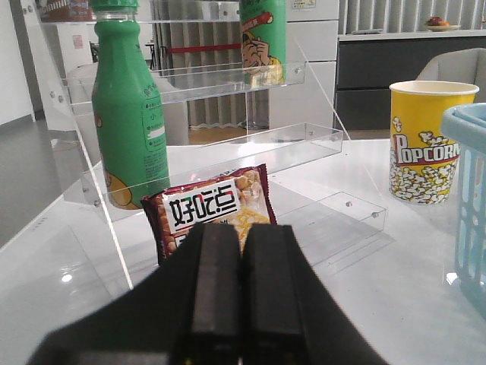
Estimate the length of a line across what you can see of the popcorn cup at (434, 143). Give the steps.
Actual size: about 19.4 cm
Edge pixels: (434, 81), (434, 203)
Apparent size = 203 - 81 = 122 px
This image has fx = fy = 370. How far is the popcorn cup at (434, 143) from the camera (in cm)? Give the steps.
Depth = focal length * actual size / apparent size = 370 * 19.4 / 122 = 58.8 cm
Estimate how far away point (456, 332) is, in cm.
34.4
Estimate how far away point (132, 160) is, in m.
0.36
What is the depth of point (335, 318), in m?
0.07
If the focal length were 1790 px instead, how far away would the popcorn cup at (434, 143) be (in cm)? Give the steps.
Depth = focal length * actual size / apparent size = 1790 * 19.4 / 122 = 284.6 cm
